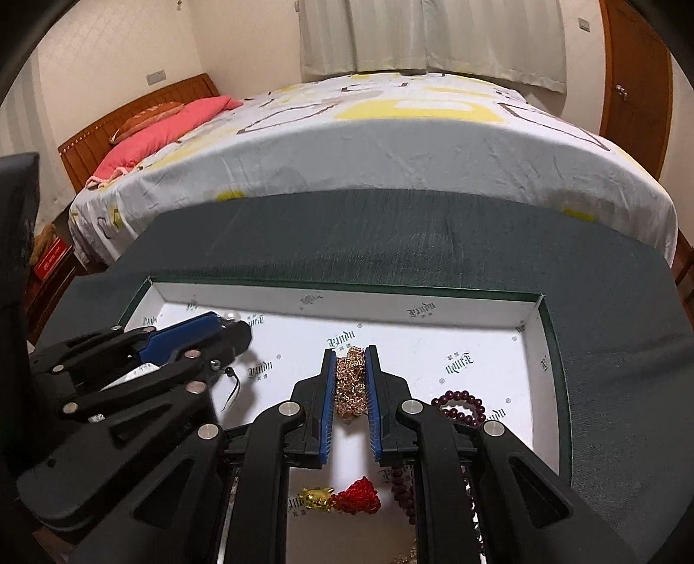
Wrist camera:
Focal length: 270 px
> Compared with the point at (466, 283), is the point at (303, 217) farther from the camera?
Yes
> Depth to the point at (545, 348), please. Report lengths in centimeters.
About 12.1 centimetres
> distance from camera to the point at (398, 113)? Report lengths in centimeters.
About 31.6 centimetres
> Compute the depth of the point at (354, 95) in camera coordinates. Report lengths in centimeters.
About 56.8 centimetres
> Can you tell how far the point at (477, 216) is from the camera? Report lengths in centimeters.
About 27.2 centimetres
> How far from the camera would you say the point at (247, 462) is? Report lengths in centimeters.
About 5.0 centimetres
